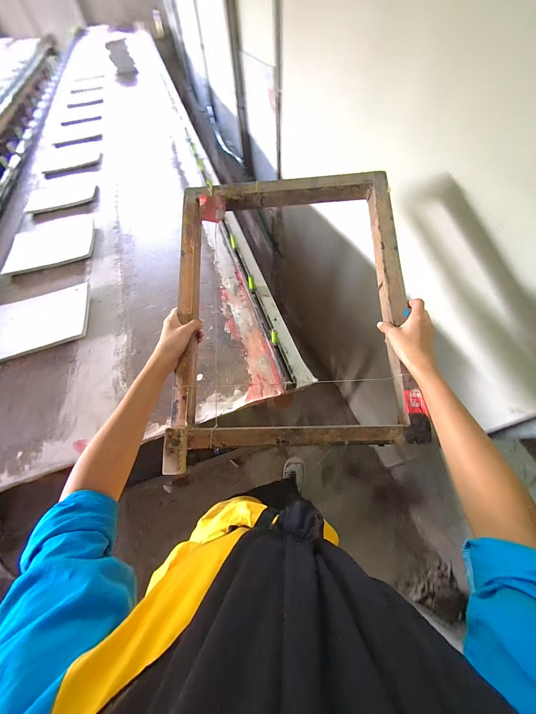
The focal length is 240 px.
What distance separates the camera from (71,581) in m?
0.196

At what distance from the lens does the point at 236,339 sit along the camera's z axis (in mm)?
626

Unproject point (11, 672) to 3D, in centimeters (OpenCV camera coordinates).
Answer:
(-14.9, 18.3, 14.1)

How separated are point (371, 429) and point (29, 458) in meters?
0.656

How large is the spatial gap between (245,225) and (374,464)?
1.763 m

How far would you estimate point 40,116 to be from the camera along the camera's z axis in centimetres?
165.2

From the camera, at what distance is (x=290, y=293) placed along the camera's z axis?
1560mm

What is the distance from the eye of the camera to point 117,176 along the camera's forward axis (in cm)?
115.4

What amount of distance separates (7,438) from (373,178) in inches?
36.64

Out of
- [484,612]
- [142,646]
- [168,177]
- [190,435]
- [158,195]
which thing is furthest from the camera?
[168,177]

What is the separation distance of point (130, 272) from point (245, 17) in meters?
1.328

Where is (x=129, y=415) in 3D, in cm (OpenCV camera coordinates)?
(-19.5, 8.2, 34.2)

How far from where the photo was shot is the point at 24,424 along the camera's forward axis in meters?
0.540

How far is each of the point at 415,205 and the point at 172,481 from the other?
1.429 m

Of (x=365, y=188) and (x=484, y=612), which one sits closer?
(x=484, y=612)

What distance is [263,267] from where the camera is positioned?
1736mm

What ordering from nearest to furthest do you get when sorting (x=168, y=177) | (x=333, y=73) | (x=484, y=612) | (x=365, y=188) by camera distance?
(x=484, y=612) → (x=365, y=188) → (x=333, y=73) → (x=168, y=177)

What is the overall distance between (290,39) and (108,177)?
91.7 cm

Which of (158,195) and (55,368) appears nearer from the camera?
(55,368)

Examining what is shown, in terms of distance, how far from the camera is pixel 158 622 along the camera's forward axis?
6.87 inches

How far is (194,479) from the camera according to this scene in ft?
4.058

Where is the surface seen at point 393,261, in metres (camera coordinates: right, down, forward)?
(0.222, -0.169, 0.430)

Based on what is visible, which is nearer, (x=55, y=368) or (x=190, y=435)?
(x=190, y=435)
